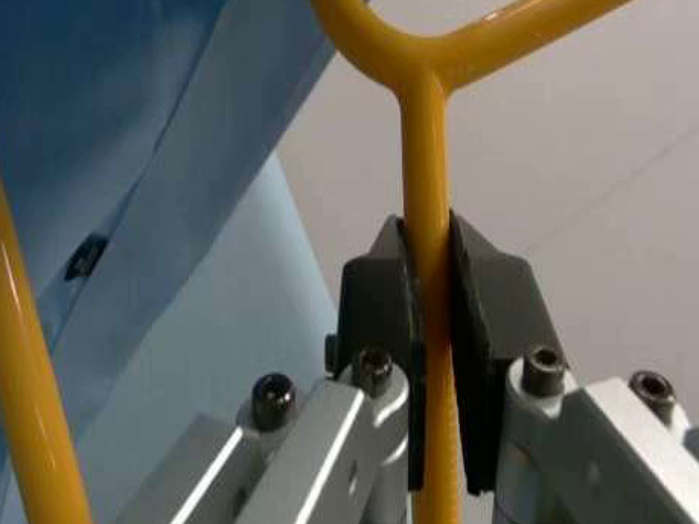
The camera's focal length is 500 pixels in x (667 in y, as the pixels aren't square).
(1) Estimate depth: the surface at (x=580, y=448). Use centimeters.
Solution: 7.2
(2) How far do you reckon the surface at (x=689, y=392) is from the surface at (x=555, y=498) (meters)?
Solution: 0.608
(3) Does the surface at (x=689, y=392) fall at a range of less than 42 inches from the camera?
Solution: Yes
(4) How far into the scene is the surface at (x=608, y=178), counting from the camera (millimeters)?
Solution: 631
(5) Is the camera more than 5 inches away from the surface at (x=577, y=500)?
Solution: No
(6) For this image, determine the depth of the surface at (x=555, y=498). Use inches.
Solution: 3.3
